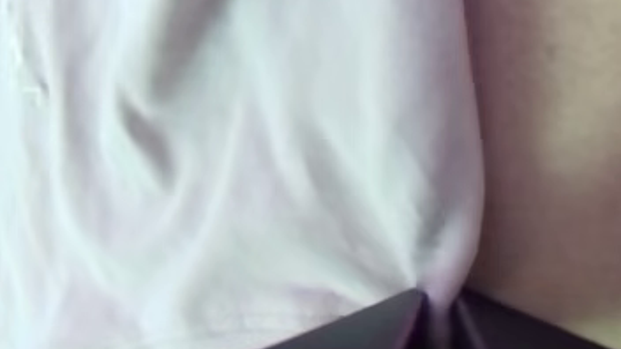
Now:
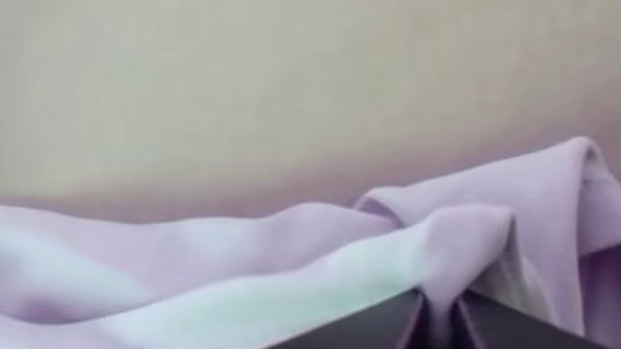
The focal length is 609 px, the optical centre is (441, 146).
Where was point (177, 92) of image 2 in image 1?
out of view
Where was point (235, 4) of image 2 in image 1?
out of view
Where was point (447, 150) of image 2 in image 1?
out of view
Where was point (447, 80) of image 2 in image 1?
out of view
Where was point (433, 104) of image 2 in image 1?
out of view
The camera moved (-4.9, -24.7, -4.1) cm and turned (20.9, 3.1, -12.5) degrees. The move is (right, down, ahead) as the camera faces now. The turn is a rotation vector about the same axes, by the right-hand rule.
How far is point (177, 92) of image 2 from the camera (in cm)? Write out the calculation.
In image 1: out of view, so can't triangulate
Depth: about 26.7 cm
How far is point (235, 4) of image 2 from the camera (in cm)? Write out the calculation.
In image 1: out of view, so can't triangulate
Depth: about 26.1 cm
